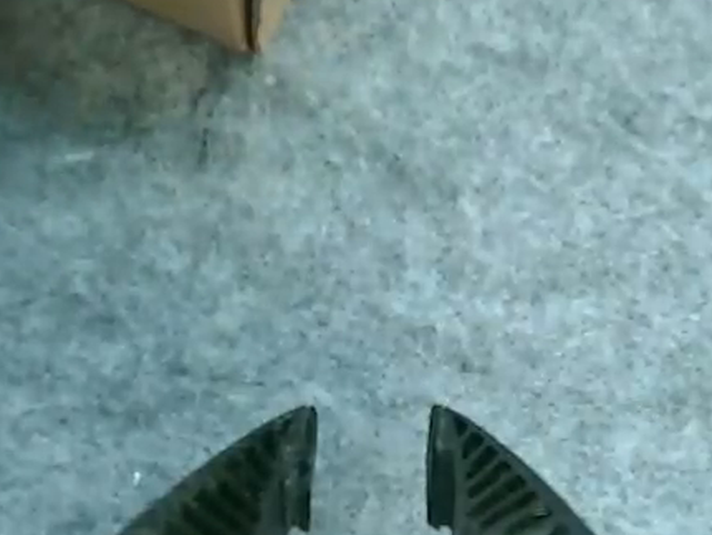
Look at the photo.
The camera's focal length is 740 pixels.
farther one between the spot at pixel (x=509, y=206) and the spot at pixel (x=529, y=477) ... the spot at pixel (x=509, y=206)
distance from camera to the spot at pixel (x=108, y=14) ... 13.9 cm
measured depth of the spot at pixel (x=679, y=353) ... 14.1 cm
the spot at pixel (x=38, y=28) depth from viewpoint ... 13.7 cm
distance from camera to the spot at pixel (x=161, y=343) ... 13.1 cm
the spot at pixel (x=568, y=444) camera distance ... 13.7 cm
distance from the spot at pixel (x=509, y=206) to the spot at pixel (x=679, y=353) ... 4.3 cm
